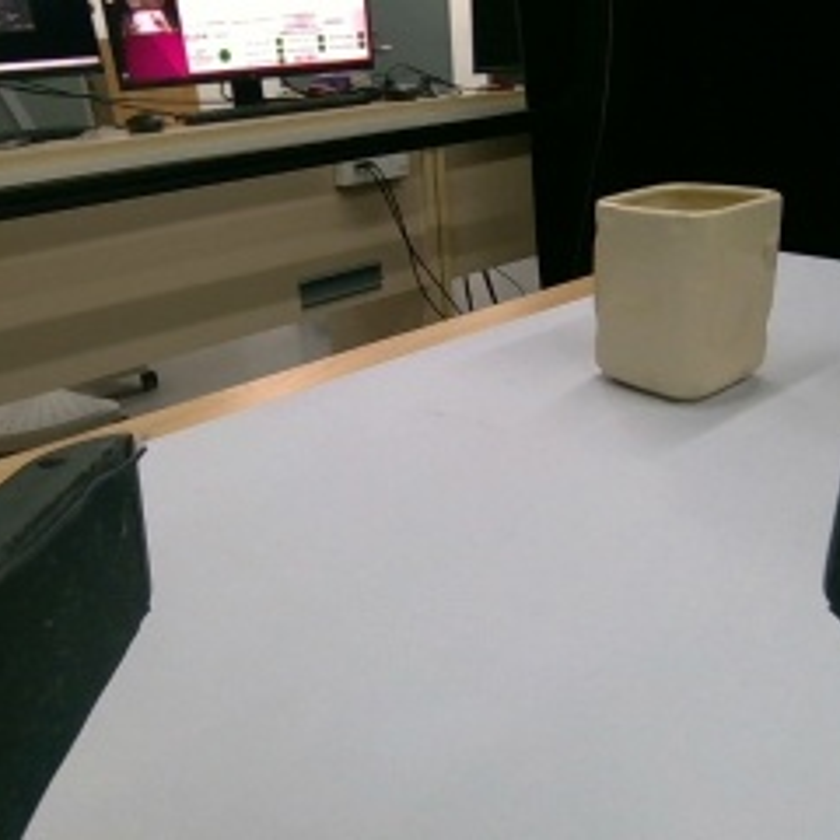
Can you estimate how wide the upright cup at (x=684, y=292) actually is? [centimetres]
9.6 cm

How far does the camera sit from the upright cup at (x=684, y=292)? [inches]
15.8 in

